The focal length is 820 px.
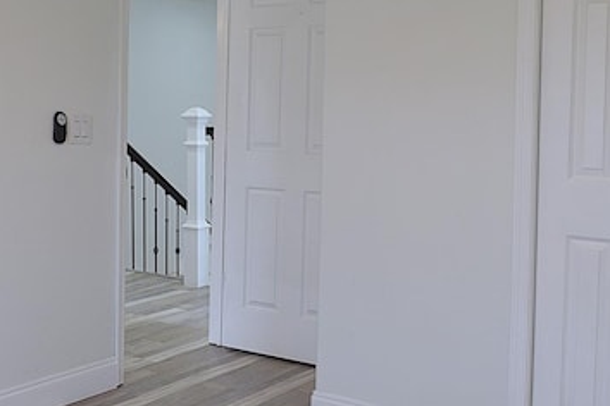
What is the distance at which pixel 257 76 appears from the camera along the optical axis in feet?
13.7

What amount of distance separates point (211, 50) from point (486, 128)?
622cm

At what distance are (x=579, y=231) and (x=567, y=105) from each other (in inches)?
16.7

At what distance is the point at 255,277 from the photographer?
14.1ft

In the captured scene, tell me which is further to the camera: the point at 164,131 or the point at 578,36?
the point at 164,131

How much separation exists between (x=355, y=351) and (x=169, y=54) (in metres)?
5.61

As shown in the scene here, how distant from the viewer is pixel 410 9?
3.08 m

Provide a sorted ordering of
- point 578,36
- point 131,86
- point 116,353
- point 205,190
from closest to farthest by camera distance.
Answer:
point 578,36 < point 116,353 < point 205,190 < point 131,86

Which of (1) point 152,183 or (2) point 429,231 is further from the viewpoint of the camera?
(1) point 152,183

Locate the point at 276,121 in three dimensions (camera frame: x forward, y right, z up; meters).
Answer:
(4.15, -0.14, 0.41)

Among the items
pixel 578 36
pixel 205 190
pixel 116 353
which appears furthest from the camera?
pixel 205 190

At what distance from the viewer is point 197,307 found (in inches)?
213

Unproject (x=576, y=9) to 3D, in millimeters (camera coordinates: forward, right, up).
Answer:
(2830, 903, 651)

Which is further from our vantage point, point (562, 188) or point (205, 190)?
point (205, 190)

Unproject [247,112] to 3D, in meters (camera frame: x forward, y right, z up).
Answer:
(4.23, -0.30, 0.47)

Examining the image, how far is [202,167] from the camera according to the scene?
621cm

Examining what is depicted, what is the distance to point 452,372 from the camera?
3.11 meters

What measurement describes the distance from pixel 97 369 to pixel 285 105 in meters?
1.55

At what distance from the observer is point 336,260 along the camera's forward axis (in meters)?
3.32

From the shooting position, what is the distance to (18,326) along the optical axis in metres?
3.25

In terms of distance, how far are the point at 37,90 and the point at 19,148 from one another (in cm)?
25

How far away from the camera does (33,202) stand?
3.27 meters

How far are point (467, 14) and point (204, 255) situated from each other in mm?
3534
